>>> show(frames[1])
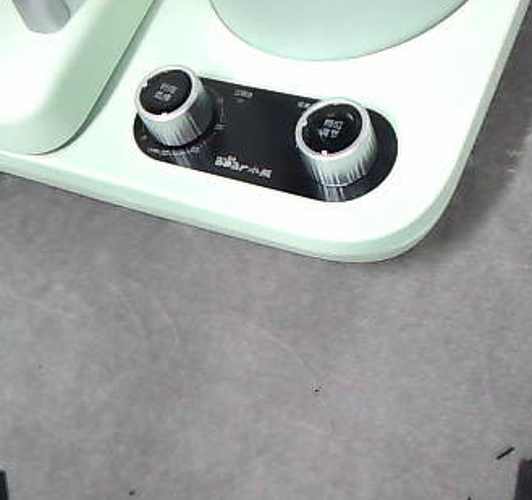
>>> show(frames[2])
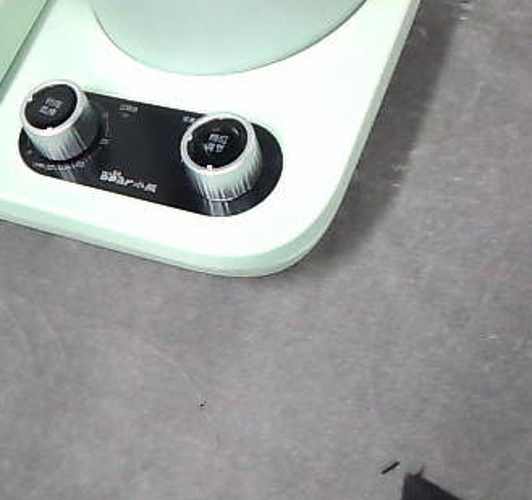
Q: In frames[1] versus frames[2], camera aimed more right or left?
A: left
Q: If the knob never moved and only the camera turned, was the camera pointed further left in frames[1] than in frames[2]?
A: yes
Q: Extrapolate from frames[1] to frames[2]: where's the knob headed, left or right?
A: left
